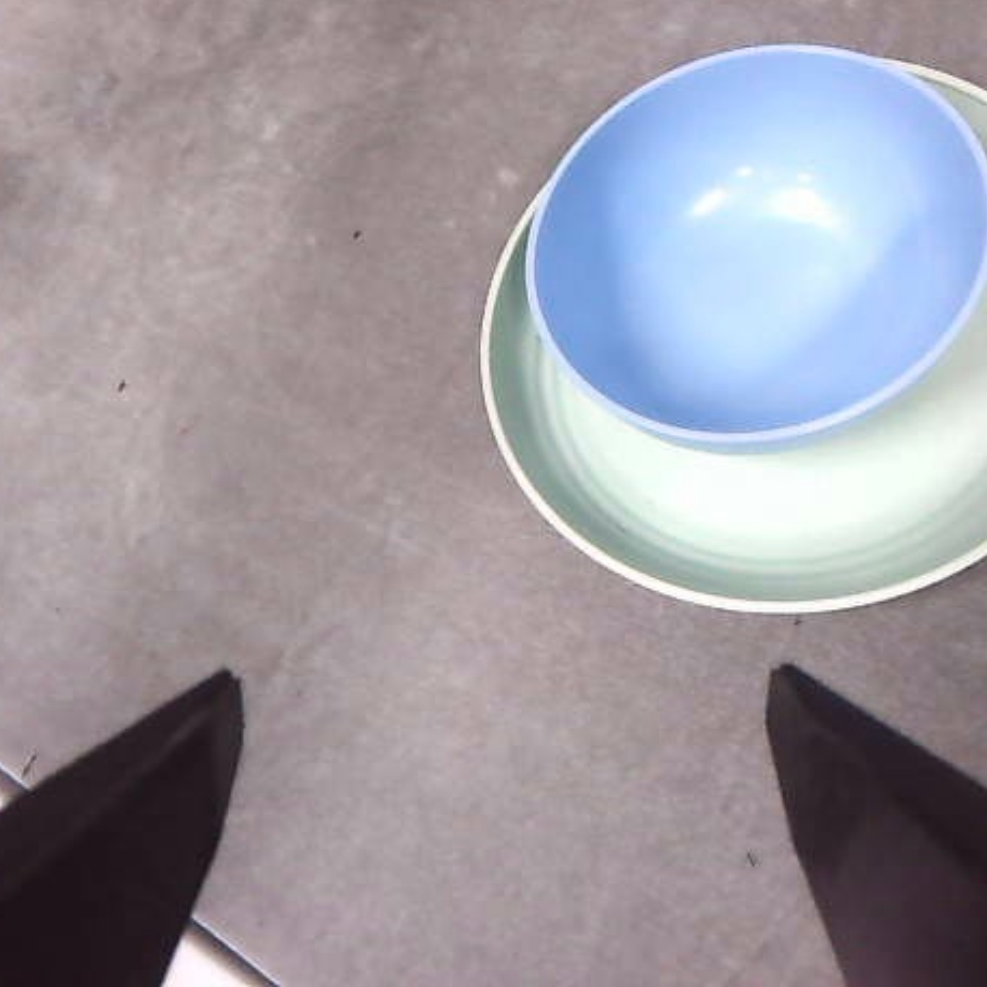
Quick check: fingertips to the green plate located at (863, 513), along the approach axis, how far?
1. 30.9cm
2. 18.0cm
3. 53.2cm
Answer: 2
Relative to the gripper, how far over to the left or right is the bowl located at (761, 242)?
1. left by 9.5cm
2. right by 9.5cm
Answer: 2
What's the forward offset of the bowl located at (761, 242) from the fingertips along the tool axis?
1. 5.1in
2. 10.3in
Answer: 2
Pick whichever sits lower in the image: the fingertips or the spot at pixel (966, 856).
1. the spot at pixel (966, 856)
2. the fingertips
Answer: 1
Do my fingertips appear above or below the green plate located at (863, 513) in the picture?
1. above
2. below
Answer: 2
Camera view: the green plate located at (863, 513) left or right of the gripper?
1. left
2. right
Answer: 2
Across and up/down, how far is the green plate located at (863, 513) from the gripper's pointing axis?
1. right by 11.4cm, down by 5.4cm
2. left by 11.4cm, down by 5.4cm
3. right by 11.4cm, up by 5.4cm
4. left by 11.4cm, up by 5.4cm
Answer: 1
